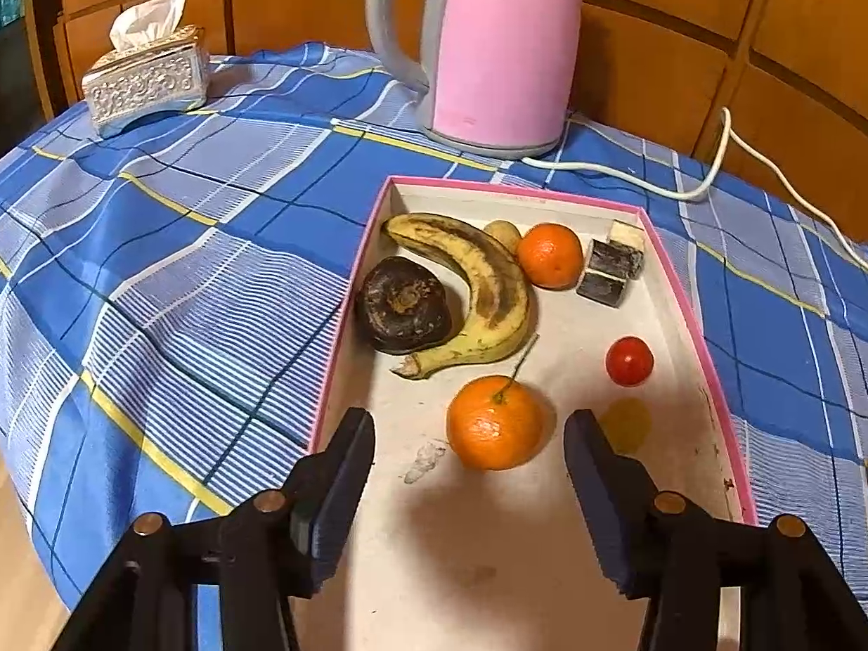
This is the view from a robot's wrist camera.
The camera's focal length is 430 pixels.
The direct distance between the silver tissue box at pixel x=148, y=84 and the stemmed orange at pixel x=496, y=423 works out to 54.7 centimetres.
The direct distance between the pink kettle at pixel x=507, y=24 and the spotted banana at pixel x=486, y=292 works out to 21.9 centimetres.
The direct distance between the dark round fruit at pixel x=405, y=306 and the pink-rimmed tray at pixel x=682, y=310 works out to 15.8 centimetres.
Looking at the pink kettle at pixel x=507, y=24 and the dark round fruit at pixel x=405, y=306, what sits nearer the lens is the dark round fruit.
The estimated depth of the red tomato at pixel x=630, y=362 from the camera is 20.9 centimetres.
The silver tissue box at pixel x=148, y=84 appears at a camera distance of 36.8 centimetres.
